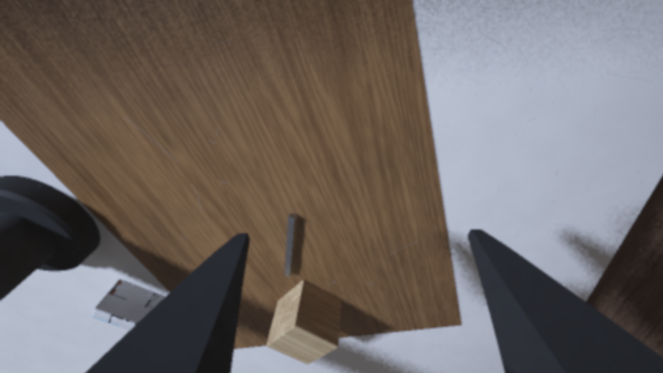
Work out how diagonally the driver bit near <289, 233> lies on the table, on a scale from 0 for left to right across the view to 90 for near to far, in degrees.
82 deg.
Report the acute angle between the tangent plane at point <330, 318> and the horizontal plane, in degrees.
90 deg.
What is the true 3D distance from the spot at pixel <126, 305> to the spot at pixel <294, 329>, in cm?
17cm.
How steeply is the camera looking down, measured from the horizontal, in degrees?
56 deg.
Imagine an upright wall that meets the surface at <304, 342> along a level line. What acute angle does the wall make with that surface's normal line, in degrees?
0 deg.
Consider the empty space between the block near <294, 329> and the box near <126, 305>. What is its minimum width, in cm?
11cm.
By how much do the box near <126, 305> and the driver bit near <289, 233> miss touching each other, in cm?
14cm.
